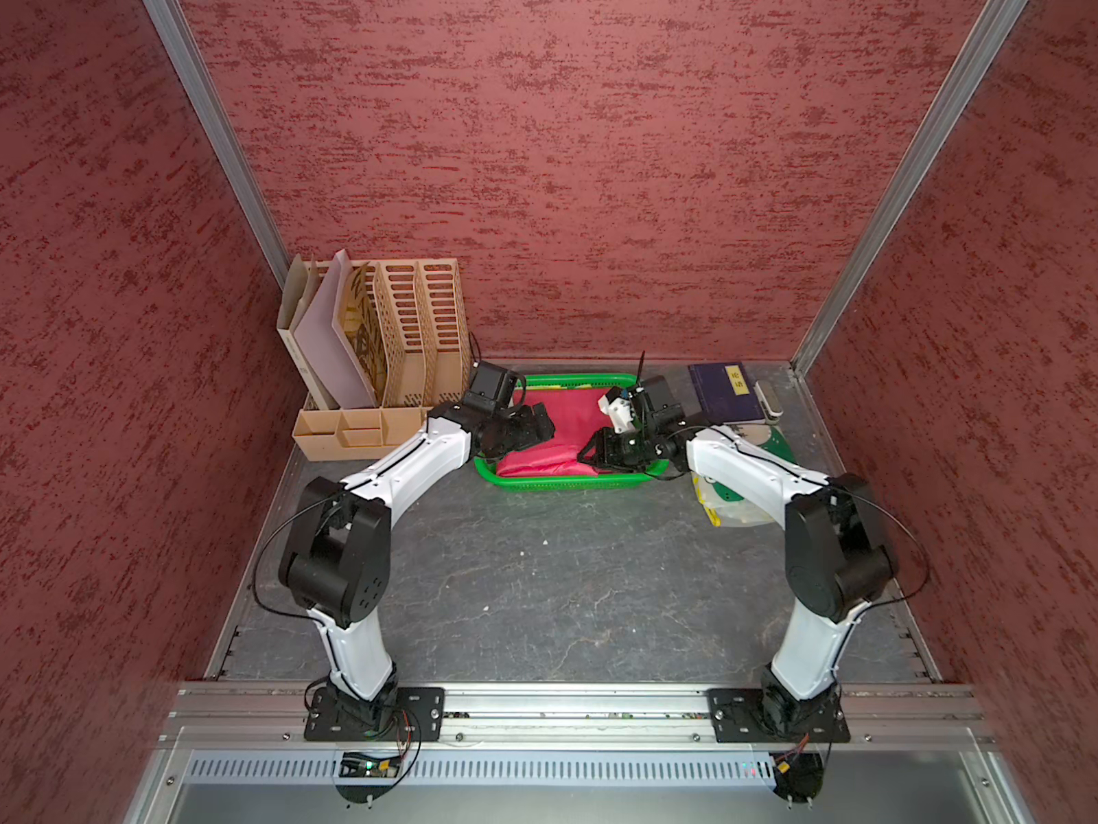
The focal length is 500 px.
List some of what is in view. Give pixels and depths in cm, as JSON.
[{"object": "aluminium front rail", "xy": [947, 717], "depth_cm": 76.9}, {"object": "brown patterned book", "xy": [360, 321], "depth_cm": 102.7}, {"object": "lilac folder", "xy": [338, 378], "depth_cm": 98.8}]
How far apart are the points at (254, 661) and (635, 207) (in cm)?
103.2
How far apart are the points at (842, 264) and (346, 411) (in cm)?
108.5
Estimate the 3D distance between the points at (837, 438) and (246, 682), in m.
1.251
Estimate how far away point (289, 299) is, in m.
0.926
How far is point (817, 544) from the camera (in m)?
0.488
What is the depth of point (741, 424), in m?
1.088
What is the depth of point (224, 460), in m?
0.875
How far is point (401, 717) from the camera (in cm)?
74.6
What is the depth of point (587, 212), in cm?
96.0
